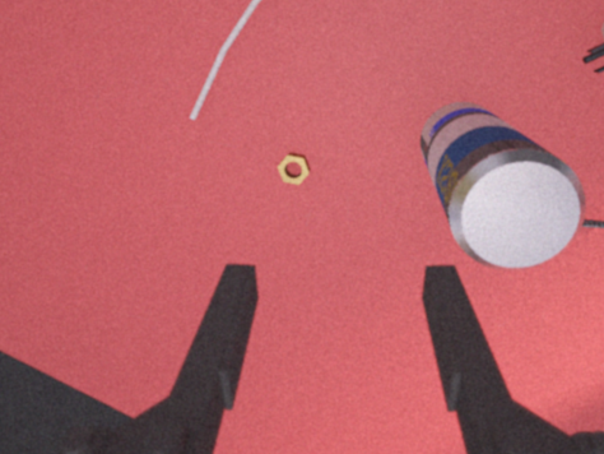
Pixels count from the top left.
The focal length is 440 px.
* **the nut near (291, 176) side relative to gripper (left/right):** left
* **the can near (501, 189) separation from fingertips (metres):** 0.082
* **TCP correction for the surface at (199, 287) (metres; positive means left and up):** +0.112, -0.159
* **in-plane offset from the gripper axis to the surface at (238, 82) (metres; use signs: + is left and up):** +0.069, +0.002
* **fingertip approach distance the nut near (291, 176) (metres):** 0.180
